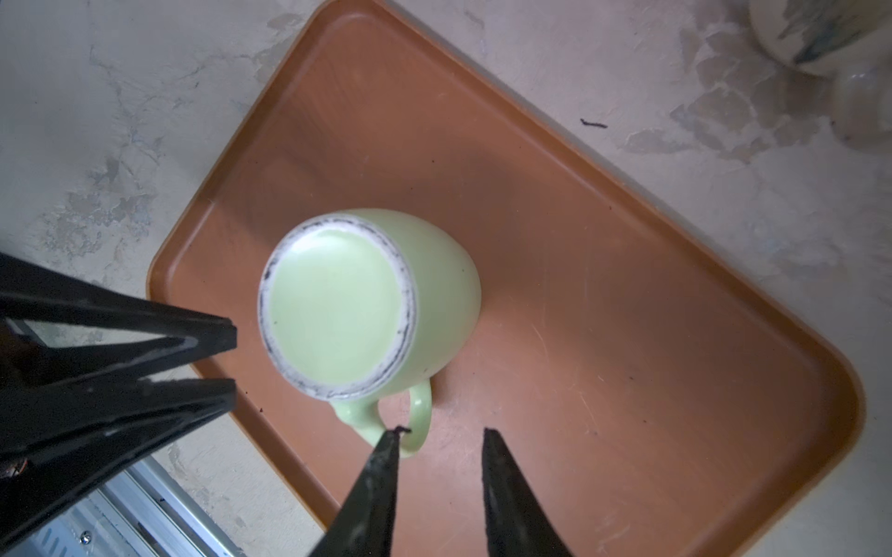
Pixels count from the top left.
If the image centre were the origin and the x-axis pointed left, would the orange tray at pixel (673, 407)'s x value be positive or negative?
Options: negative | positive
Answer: negative
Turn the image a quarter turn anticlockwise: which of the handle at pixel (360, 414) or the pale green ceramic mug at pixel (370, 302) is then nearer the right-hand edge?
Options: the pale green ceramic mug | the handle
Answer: the handle
